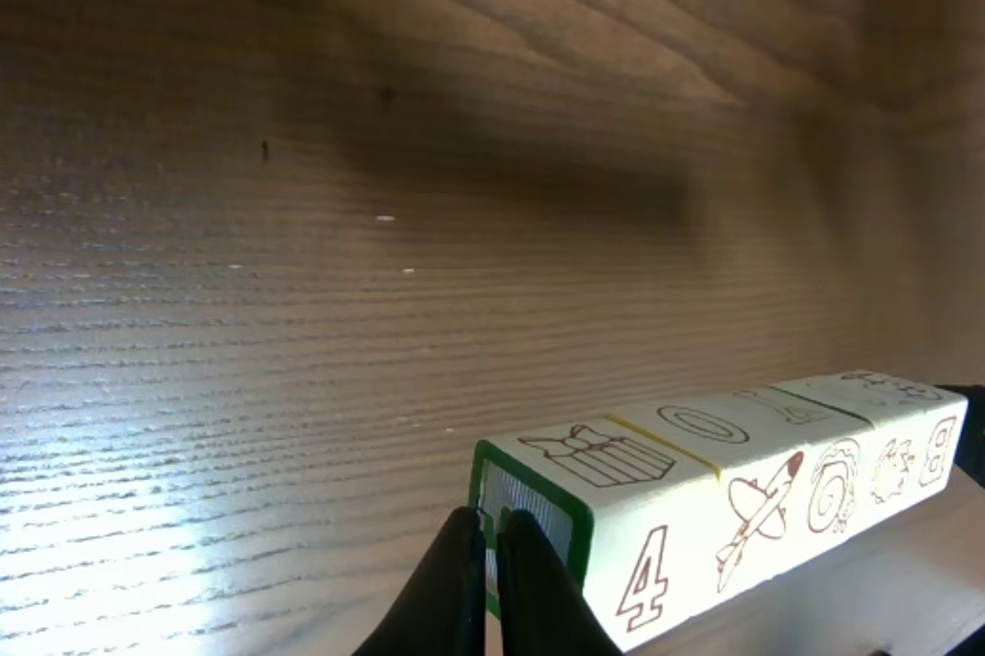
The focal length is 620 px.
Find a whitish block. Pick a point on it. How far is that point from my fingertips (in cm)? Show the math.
Where the fingertips would meet: pixel (487, 541), depth ≈ 9.5 cm
Whitish block: pixel (689, 493), depth ≈ 10.6 cm
Forward = object depth - fingertip depth = 10.6 - 9.5 = 1.1 cm
Right of the fingertips ≈ 3.5 cm
Down from the fingertips ≈ -0.4 cm
Distance = sqrt(forward^2 + right^2 + down^2) = sqrt(1.1^2 + 3.5^2 + (-0.4)^2) = 3.7 cm
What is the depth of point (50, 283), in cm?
14.0
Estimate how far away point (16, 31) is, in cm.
12.8
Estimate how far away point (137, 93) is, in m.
0.142
